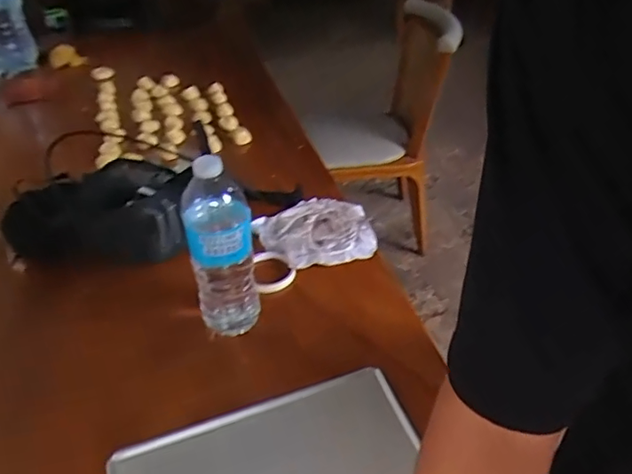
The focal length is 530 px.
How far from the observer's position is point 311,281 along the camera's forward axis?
836 mm

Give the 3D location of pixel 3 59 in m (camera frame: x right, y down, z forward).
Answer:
(-0.920, -0.526, 1.632)

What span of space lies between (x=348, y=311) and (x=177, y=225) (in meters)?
0.324

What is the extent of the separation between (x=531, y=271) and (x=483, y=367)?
0.205 feet

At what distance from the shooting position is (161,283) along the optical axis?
852mm

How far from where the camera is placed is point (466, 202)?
2.413 m

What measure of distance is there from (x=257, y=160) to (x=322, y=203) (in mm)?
536

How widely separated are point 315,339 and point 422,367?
14.9 cm

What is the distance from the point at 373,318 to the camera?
0.760m

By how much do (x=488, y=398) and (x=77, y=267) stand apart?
72.0 cm

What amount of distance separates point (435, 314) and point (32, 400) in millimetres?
1453

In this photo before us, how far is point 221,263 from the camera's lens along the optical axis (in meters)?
0.665

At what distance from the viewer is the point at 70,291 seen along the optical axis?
83.7 cm

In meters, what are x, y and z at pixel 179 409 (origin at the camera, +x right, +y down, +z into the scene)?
(-0.164, 0.208, 0.655)

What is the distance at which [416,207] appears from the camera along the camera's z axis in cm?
211.4

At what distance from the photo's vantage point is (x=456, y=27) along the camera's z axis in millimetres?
1540

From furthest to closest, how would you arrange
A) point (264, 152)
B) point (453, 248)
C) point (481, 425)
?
point (453, 248) > point (264, 152) > point (481, 425)

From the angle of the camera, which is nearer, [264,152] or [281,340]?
[281,340]

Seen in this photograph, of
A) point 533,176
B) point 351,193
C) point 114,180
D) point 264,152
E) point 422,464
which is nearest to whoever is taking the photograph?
point 533,176

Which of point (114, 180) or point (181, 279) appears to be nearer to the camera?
point (181, 279)

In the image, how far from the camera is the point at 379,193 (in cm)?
250.4

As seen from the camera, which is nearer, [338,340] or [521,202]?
[521,202]

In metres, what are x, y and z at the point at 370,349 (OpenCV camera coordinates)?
(0.073, 0.150, 0.712)
